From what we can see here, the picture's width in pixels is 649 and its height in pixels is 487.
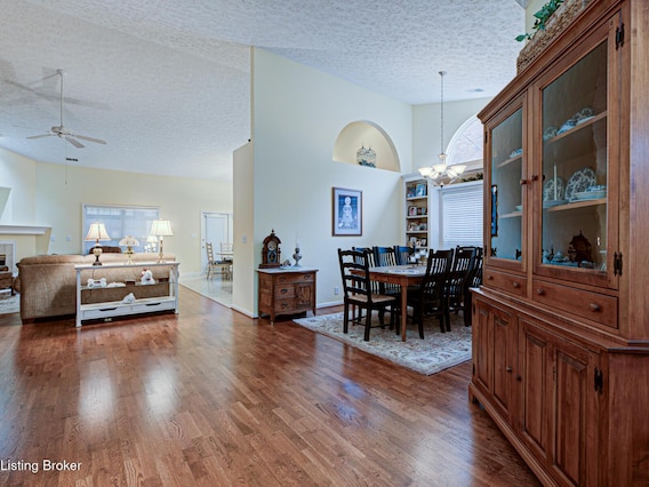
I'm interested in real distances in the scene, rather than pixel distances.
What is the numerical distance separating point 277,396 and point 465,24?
439 centimetres

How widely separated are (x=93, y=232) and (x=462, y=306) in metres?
5.44

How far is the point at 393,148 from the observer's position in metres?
6.54

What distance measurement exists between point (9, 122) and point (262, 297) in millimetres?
5816

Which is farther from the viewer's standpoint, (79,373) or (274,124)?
(274,124)

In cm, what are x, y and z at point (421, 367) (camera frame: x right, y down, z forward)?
(85, 110, 291)

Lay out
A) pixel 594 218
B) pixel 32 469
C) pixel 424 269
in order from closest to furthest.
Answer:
pixel 594 218, pixel 32 469, pixel 424 269

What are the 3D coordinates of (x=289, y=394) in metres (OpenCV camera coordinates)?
(-0.26, 1.13, 2.44)

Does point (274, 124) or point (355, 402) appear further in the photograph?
point (274, 124)

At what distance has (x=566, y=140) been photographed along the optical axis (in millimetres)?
1486

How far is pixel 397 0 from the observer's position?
3.37 metres

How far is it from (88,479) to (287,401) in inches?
45.9

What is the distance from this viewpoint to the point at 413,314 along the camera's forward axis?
4549mm

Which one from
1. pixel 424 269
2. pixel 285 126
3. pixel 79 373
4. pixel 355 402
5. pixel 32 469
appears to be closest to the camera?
pixel 32 469

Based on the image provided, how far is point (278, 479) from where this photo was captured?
5.15 ft

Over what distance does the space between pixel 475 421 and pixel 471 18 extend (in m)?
4.05

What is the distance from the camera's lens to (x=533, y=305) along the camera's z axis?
5.24ft

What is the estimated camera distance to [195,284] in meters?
8.41

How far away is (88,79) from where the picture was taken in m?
4.61

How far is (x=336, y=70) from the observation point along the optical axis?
5234 millimetres

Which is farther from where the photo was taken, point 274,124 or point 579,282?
point 274,124

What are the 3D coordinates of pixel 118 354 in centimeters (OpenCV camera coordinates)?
(-206, 111, 324)

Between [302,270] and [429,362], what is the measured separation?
7.22ft
